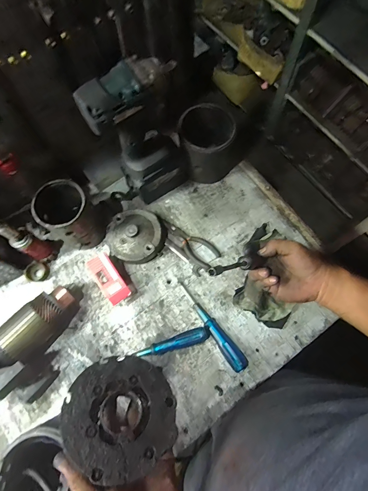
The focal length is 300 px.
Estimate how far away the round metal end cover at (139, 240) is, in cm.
60.2
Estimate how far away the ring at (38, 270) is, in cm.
60.2
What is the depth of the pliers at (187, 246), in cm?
60.9
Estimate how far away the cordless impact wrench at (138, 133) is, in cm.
52.8
